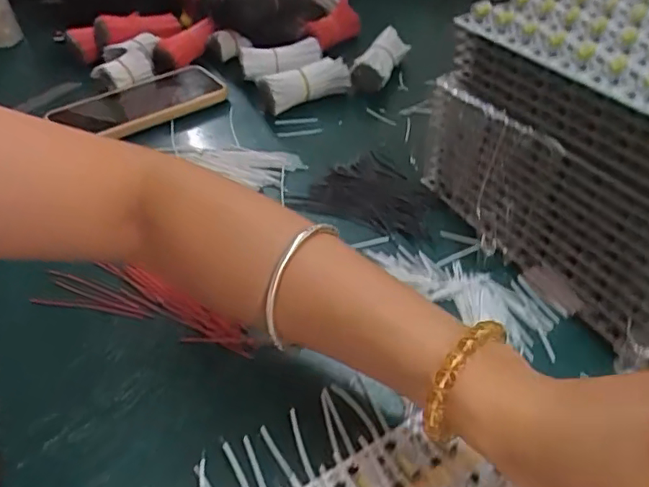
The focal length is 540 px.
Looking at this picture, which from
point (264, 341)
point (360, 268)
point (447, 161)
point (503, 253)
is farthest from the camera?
point (447, 161)

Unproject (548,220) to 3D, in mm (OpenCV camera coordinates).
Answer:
(142, -15, 341)

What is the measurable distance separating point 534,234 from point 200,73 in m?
0.421

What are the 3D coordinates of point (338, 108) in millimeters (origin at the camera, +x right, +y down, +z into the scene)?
(14, -133, 534)

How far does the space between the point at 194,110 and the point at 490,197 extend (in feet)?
1.096

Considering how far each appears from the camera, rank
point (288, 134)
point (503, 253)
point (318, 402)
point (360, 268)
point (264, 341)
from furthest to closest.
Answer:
point (288, 134) → point (503, 253) → point (264, 341) → point (318, 402) → point (360, 268)

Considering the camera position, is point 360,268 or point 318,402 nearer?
point 360,268

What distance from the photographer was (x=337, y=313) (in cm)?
24.2

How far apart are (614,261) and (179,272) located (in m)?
0.244

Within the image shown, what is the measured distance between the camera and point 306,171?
1.512ft

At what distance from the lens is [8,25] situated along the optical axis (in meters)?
0.709

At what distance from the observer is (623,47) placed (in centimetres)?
31.6

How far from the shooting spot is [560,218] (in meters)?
0.333

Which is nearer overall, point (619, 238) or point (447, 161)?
point (619, 238)

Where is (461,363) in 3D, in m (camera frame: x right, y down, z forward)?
(0.052, 0.045, 0.205)

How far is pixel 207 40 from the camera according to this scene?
2.129ft

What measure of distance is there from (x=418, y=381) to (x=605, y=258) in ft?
0.542

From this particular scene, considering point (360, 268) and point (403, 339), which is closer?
point (403, 339)

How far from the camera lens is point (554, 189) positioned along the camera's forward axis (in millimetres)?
327

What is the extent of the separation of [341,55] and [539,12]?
233 mm

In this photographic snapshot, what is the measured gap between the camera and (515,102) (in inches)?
13.91

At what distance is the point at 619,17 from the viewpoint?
0.351 meters

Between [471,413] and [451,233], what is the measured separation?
0.197m
